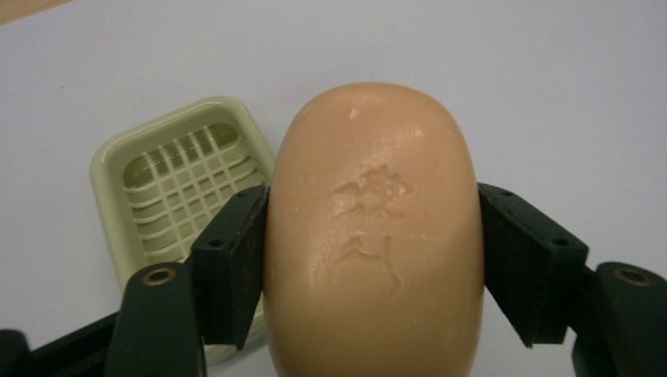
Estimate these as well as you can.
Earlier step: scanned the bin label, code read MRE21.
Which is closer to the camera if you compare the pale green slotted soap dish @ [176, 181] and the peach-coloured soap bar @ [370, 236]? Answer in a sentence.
The pale green slotted soap dish @ [176, 181] and the peach-coloured soap bar @ [370, 236] differ in depth, and the closer of them is the peach-coloured soap bar.
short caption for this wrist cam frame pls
Gripper holding a soap bar near a green dish
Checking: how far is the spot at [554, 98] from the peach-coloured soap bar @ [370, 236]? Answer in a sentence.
A straight line from the spot at [554, 98] to the peach-coloured soap bar @ [370, 236] would be 21.5 centimeters long.
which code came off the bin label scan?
MRE21
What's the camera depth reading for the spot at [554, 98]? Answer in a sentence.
The estimated depth of the spot at [554, 98] from the camera is 22.4 centimeters.
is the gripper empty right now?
No, it's holding something
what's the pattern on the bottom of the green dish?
It has a grid of crossing ribs with slots between them.
